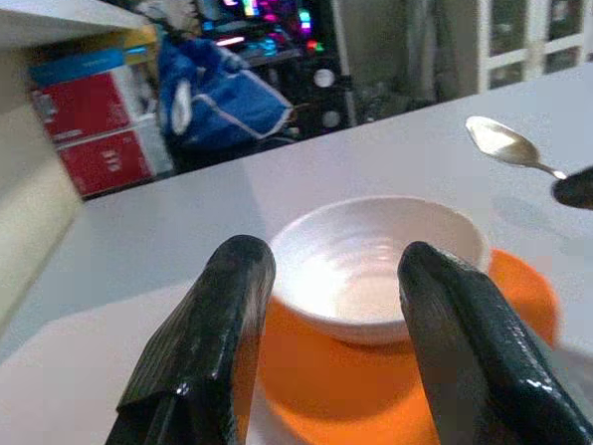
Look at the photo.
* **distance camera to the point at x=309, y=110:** 104 centimeters
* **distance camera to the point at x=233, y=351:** 6 centimeters
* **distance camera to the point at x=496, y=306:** 7 centimeters
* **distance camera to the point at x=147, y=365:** 6 centimeters
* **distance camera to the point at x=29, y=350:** 38 centimeters
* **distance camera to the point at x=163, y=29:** 109 centimeters
